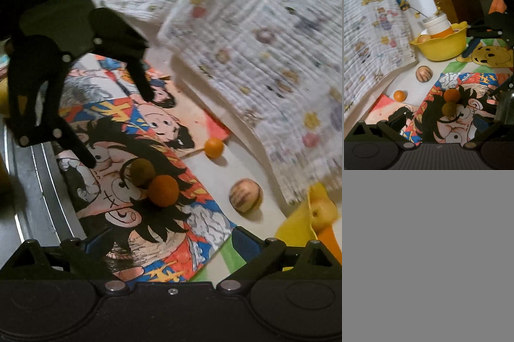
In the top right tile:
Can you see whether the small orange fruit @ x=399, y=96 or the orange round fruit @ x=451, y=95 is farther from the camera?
The small orange fruit.
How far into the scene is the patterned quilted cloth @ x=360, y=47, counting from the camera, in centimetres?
About 20.2 cm.
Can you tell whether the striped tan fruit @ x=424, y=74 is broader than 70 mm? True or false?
false
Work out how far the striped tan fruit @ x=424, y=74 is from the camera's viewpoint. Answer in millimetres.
Close to 292 mm.
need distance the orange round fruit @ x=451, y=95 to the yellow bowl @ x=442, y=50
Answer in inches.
About 6.7 in apart.
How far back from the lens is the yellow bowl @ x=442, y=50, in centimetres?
It's roughly 31.5 cm from the lens.
